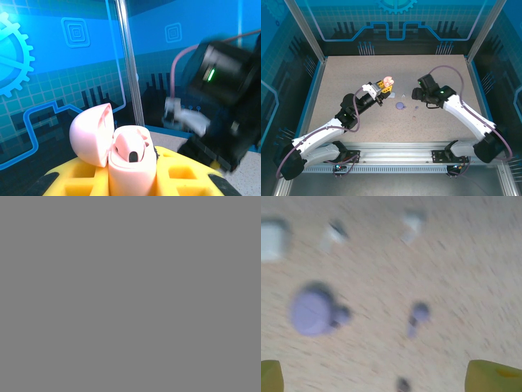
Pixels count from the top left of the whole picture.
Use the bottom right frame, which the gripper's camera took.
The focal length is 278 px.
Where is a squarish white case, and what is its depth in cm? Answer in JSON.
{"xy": [263, 239], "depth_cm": 30.4}
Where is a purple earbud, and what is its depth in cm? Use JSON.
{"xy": [417, 315], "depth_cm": 27.2}
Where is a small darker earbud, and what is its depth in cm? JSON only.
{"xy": [404, 389], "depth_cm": 26.7}
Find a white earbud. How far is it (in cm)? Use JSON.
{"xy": [334, 234], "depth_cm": 29.2}
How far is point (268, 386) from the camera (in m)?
0.083
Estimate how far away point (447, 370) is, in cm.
26.0
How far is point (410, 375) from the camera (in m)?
0.268
